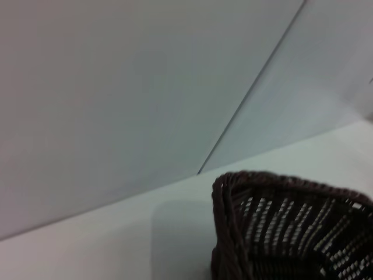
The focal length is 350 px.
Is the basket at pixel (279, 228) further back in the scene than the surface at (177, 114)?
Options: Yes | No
Yes

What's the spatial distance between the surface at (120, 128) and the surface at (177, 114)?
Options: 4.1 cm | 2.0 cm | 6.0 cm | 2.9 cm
6.0 cm

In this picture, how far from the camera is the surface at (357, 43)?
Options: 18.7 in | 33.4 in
18.7 in

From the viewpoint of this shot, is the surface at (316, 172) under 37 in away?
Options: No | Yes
Yes

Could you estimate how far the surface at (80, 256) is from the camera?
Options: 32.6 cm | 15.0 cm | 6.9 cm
32.6 cm

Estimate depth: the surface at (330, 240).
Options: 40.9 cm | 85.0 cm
40.9 cm

